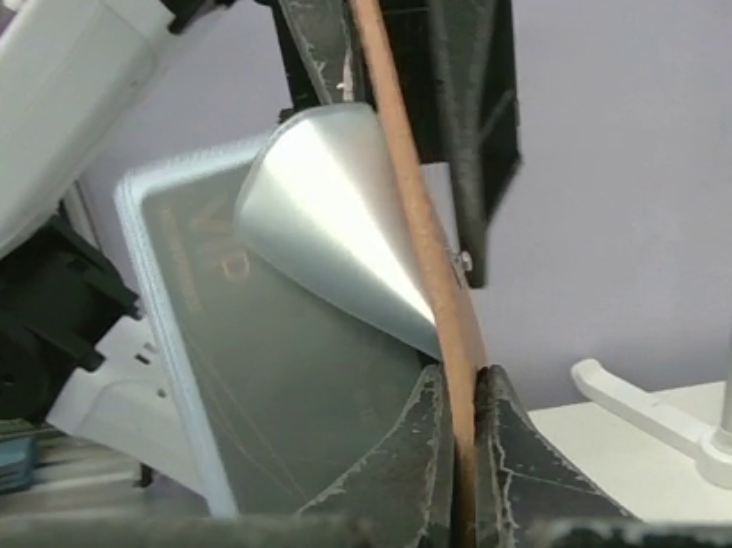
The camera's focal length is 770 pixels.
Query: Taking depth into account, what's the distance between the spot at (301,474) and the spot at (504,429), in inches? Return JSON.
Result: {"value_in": 3.1}
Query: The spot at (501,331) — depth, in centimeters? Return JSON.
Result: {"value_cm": 77.1}
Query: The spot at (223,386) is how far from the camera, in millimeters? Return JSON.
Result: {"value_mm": 175}
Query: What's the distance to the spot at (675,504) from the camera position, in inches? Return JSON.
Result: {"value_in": 24.1}
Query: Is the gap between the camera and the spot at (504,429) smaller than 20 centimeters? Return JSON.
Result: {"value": true}
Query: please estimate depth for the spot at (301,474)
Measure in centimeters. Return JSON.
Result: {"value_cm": 17.3}
